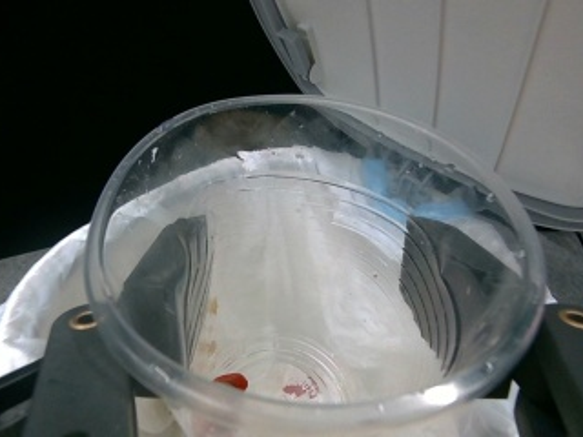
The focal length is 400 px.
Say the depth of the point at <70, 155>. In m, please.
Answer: 0.865 m
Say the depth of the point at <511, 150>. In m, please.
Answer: 0.156 m
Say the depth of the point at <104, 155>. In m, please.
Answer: 0.892 m
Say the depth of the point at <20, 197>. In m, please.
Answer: 0.903 m
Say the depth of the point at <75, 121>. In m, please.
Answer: 0.815 m
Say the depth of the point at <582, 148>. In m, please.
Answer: 0.134 m
